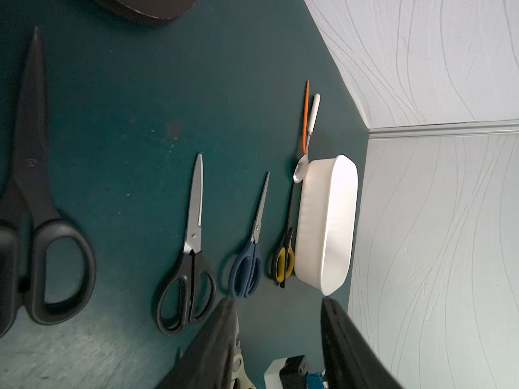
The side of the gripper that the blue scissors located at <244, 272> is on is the left.
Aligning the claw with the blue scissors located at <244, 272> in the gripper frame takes 0.05 metres to the left and 0.14 metres down.
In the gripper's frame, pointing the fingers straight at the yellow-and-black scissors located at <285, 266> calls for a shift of 0.01 metres to the right and 0.19 metres down.
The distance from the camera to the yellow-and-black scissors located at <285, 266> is 0.37 metres.
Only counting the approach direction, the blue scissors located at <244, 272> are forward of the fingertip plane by 0.15 metres.
